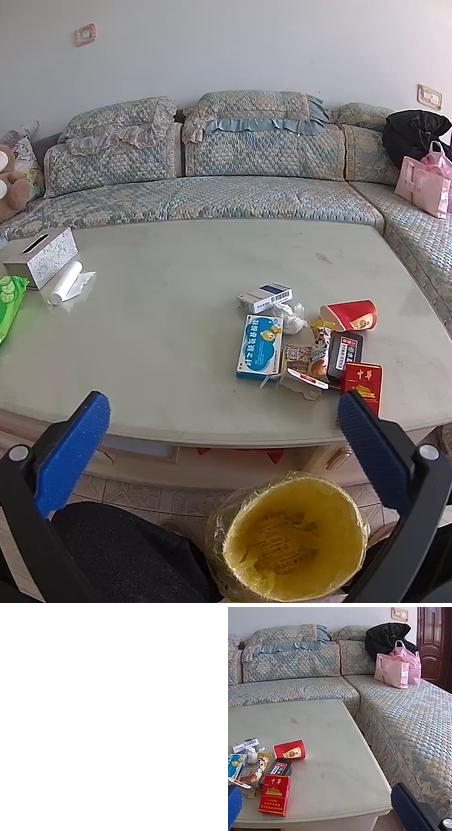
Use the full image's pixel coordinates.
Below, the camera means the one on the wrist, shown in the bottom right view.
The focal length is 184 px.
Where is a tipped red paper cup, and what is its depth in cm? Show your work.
Location: (289, 749)
Endpoints: (274, 755), (304, 748)
Size in pixels = √((304 − 274)² + (755 − 748)²) = 31 px
True size ≈ 8.4 cm
Distance from the camera = focal length × true size ÷ size in pixels = 184 × 8.4 ÷ 31 = 49.9 cm
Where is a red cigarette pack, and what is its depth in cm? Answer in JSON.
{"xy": [275, 795], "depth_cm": 36.6}
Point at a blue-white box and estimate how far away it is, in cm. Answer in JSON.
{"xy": [230, 770], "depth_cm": 44.9}
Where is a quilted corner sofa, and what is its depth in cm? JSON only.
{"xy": [422, 728], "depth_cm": 77.4}
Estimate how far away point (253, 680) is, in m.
1.591
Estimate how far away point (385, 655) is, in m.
1.435
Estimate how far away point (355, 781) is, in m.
0.446
